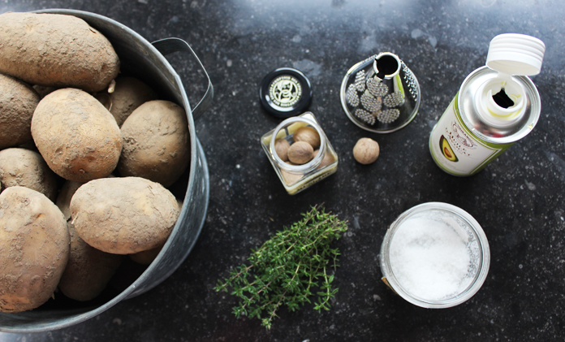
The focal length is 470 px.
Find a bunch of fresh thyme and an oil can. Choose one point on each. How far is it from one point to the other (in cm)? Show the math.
Bunch of fresh thyme: at (288, 268), depth ≈ 41.2 cm
Oil can: at (489, 106), depth ≈ 34.8 cm
Gap in the image plane ≈ 19.9 cm
Depth gap = 41.2 - 34.8 = 6.4 cm
Total distance = √(gap in the image plane² + depth gap²) = √(19.9² + 6.4²) = 20.9 cm
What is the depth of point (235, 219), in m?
0.443
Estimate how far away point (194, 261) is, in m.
0.440
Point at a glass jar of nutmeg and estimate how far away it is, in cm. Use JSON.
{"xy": [299, 153], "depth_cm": 40.2}
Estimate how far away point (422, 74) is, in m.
0.455
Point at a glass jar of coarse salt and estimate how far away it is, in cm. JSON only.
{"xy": [435, 256], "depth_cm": 41.1}
